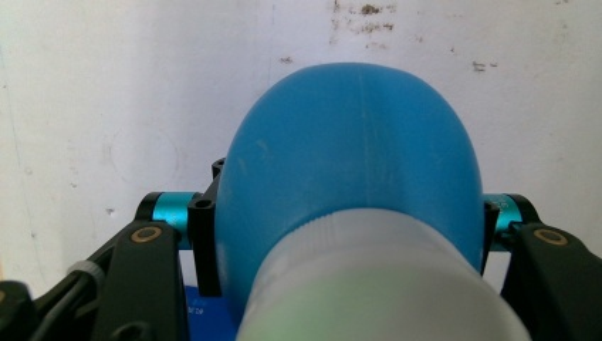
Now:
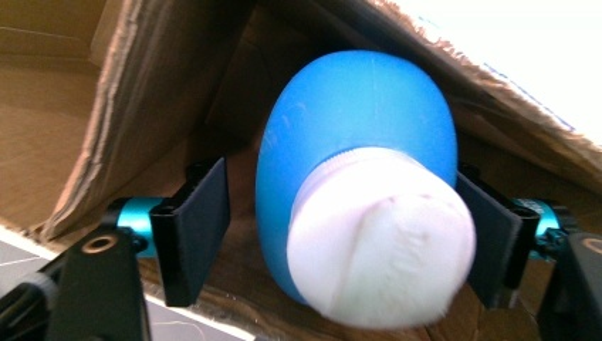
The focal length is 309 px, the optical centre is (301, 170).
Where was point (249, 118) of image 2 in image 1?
out of view
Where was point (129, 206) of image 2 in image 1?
on the gripper
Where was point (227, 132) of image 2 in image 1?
out of view
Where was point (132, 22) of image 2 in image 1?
out of view
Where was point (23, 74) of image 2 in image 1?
out of view
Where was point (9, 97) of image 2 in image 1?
out of view
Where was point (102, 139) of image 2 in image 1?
moved
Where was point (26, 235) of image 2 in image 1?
out of view
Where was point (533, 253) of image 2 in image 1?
on the gripper
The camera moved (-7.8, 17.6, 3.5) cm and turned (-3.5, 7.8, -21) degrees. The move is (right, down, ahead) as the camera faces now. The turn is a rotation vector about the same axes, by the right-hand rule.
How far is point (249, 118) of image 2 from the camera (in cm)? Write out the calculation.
Match in image 1: out of view, so can't triangulate
Depth by eye ≈ 23.6 cm
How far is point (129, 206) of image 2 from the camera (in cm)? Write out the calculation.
Match in image 1: it moves with the camera, so can't triangulate
Depth by eye ≈ 7.4 cm
